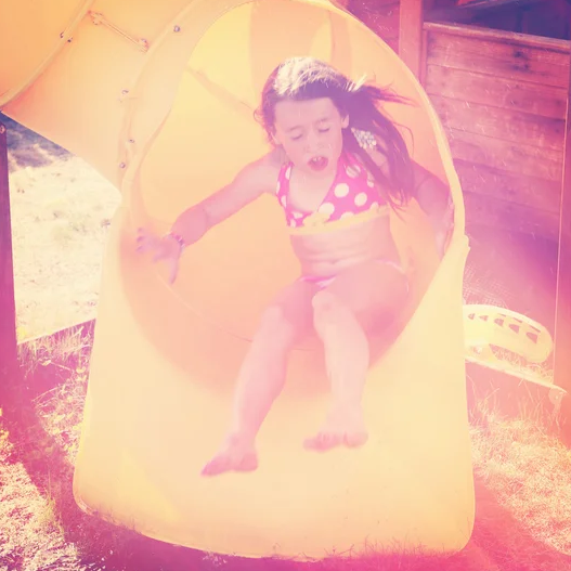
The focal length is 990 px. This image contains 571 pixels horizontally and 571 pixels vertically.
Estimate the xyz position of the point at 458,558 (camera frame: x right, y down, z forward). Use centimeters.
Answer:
(47, 74, 266)

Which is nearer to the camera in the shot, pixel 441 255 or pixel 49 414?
pixel 441 255

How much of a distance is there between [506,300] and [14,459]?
2.16 meters

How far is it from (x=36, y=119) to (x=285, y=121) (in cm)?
91

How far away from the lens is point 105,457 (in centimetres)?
265

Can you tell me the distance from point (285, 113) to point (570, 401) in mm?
1336

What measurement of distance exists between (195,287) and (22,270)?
177 centimetres

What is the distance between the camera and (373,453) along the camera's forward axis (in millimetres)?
2482

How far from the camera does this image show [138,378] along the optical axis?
2.65 metres

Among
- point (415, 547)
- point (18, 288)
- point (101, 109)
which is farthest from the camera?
point (18, 288)

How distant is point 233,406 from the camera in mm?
2543

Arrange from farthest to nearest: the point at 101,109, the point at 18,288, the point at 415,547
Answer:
the point at 18,288 > the point at 101,109 > the point at 415,547

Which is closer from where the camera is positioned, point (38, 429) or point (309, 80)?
point (309, 80)

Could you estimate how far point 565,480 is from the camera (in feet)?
9.79

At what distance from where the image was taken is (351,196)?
287 cm

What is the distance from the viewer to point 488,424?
10.8 ft

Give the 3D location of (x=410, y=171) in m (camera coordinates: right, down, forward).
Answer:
(0.36, -0.33, 2.84)

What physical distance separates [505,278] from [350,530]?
2.21 meters

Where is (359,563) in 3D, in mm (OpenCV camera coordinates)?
(195, 736, 2611)

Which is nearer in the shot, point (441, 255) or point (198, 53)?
point (441, 255)

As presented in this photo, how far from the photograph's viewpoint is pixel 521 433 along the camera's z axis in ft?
10.5

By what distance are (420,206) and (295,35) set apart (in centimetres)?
77

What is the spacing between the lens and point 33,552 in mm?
2761
